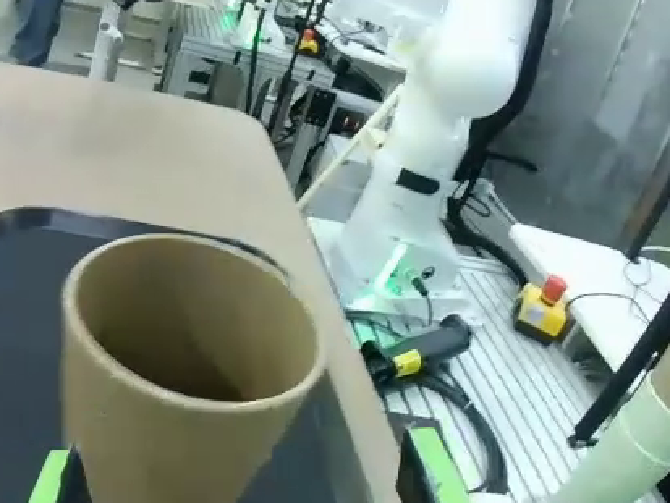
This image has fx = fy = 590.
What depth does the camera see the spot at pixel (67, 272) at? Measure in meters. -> About 0.410m
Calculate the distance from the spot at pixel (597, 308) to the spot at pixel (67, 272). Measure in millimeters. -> About 843mm
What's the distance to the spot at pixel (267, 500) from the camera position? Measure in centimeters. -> About 31.1cm
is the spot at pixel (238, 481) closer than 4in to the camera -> No
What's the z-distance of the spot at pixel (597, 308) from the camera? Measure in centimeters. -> About 93.7cm
